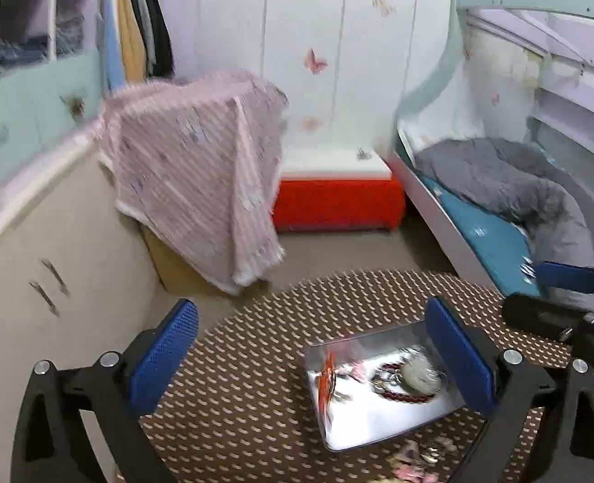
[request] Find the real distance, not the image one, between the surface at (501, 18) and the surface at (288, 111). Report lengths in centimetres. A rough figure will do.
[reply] It's about 149 cm.
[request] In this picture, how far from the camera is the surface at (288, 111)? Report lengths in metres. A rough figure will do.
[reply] Maybe 1.40 m.
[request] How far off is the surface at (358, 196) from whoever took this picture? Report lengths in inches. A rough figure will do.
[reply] About 53 in.
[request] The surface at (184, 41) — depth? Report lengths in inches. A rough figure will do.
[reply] Depth: 41 in.
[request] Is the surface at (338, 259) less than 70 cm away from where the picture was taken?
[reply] No.
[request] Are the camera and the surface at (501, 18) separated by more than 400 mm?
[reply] Yes.
